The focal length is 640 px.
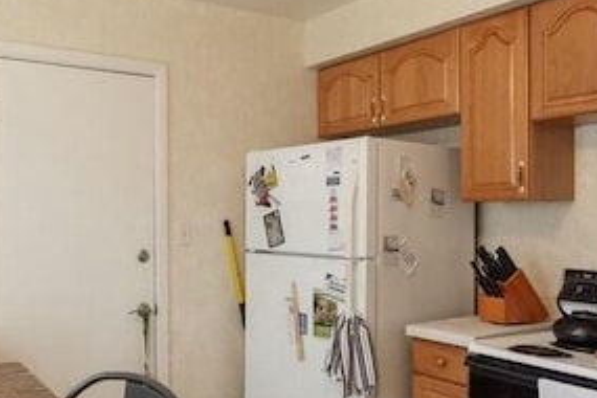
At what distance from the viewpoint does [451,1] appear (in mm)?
2726

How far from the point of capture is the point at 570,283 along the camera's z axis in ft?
8.61

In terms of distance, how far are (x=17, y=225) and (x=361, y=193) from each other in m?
1.43

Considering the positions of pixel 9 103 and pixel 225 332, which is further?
pixel 225 332

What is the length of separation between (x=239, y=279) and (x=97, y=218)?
2.68ft

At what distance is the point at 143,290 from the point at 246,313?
0.53 m

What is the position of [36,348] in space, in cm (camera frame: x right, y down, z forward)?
(-112, 64, 257)

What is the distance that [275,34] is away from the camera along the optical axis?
11.1 ft

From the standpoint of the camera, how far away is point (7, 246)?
8.22ft

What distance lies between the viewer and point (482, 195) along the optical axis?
2.73m

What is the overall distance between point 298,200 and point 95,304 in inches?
40.1

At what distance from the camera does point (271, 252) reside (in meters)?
2.97

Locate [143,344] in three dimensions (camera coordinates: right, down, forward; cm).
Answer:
(-73, 68, 291)

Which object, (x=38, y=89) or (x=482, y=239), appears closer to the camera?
(x=38, y=89)

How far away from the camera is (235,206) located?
3.24m

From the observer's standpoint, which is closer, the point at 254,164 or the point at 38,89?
the point at 38,89

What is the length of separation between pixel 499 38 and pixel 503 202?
698 millimetres

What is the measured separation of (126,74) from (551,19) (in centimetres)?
174

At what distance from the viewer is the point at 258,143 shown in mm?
3320

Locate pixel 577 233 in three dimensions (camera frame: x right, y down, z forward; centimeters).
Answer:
(107, 13, 275)

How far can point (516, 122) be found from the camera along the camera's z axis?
2609mm
